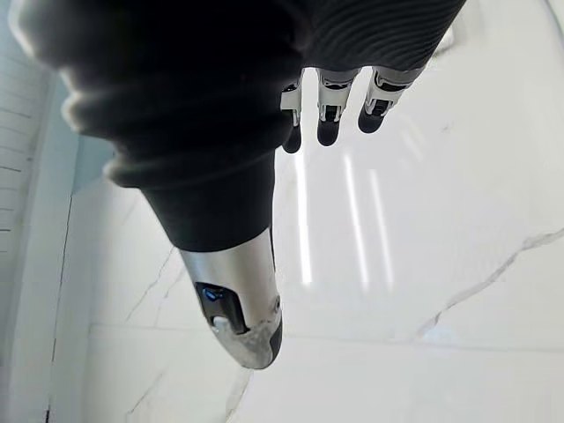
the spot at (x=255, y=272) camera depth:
74mm
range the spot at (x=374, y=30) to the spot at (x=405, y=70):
39mm
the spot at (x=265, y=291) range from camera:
79mm
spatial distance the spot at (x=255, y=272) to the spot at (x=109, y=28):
60mm
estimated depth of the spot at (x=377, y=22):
72mm
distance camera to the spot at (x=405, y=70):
106mm
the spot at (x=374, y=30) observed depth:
76mm
